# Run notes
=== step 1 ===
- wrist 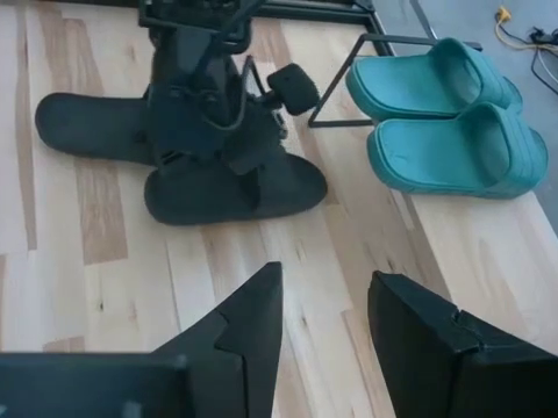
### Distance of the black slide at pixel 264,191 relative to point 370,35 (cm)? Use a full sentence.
As the crow flies, point 370,35 to the black slide at pixel 264,191 is 23.0 centimeters.

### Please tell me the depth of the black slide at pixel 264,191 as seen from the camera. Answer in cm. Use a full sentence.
The distance between the lens and the black slide at pixel 264,191 is 47.1 centimeters.

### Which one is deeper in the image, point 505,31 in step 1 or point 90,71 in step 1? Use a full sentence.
Seen from the camera, of point 90,71 in step 1 and point 505,31 in step 1 the further one is point 505,31 in step 1.

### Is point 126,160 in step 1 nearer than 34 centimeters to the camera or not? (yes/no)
No.

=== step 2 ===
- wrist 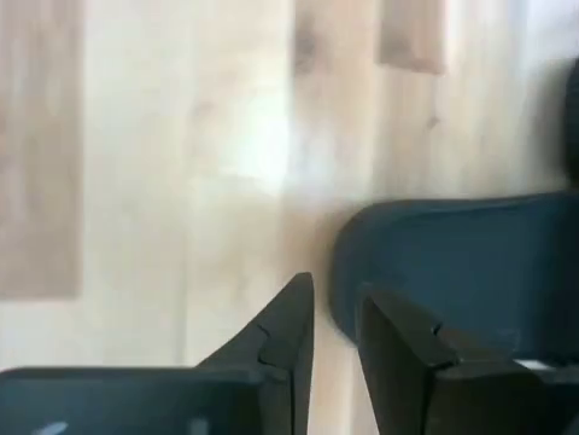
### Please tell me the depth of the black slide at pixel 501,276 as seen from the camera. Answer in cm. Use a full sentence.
Relative to the camera, the black slide at pixel 501,276 sits at a depth of 19.8 centimeters.

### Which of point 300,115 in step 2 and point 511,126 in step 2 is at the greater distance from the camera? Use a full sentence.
In terms of distance to the camera, between point 300,115 in step 2 and point 511,126 in step 2 the larger belongs to point 511,126 in step 2.

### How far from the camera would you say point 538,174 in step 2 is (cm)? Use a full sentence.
In camera coordinates, point 538,174 in step 2 has a depth of 22.7 centimeters.

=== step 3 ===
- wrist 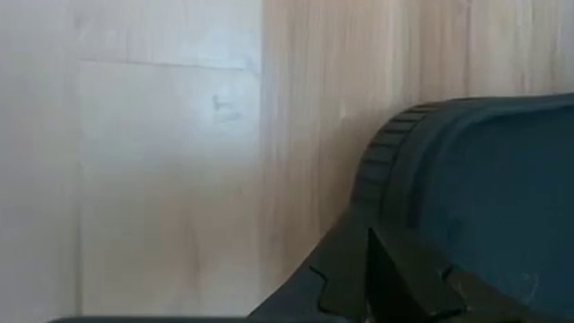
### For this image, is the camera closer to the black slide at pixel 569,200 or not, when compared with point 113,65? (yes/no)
No.

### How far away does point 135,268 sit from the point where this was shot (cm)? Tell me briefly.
Looking through the camera, point 135,268 is about 11.4 centimeters away.

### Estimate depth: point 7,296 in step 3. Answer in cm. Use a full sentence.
From the look of it, point 7,296 in step 3 is 10.4 centimeters from the camera.

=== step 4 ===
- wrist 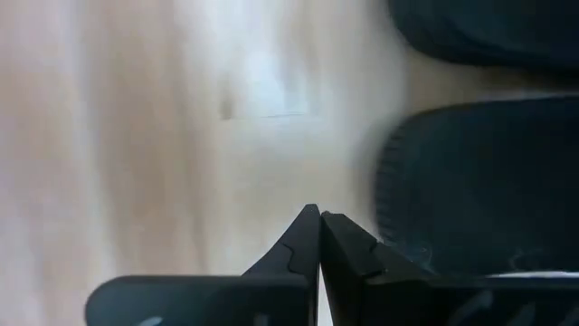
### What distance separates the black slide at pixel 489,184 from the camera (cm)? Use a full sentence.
The black slide at pixel 489,184 sits 12.7 centimeters from the camera.

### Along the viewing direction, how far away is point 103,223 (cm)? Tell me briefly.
Point 103,223 lies at roughly 11.3 centimeters from the camera.

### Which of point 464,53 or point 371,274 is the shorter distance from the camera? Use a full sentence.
In this photo, of point 464,53 and point 371,274, the one closer to the camera is point 371,274.

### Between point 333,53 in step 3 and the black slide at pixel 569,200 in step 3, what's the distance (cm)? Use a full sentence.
A straight line from point 333,53 in step 3 to the black slide at pixel 569,200 in step 3 would be 10.9 centimeters long.

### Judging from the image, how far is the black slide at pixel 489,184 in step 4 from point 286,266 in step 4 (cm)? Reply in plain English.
Straight-line distance, the black slide at pixel 489,184 in step 4 to point 286,266 in step 4: 11.0 centimeters.

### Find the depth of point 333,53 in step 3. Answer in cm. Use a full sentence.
Measured from the camera, point 333,53 in step 3 is 13.1 centimeters away.

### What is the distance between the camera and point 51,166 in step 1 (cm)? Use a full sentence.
The camera is separated from point 51,166 in step 1 by 46.0 centimeters.

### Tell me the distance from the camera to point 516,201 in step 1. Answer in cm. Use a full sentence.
The distance from the camera to point 516,201 in step 1 comes out to 45.9 centimeters.

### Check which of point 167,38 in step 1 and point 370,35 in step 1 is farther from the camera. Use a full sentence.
From the camera's viewpoint, the farther of point 167,38 in step 1 and point 370,35 in step 1 is point 370,35 in step 1.

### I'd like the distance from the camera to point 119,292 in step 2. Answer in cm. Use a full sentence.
Along the camera's viewing axis, point 119,292 in step 2 is 17.5 centimeters out.

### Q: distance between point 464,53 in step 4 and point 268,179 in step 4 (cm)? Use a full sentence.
The straight-line distance between point 464,53 in step 4 and point 268,179 in step 4 is 9.5 centimeters.

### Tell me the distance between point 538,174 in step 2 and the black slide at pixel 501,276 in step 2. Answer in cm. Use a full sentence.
The 3D distance between point 538,174 in step 2 and the black slide at pixel 501,276 in step 2 comes to 7.4 centimeters.

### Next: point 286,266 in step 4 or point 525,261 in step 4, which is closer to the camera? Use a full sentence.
Looking at point 286,266 in step 4 and point 525,261 in step 4, what sits nearer the lens is point 286,266 in step 4.

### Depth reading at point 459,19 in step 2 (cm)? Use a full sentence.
The camera is separated from point 459,19 in step 2 by 20.5 centimeters.

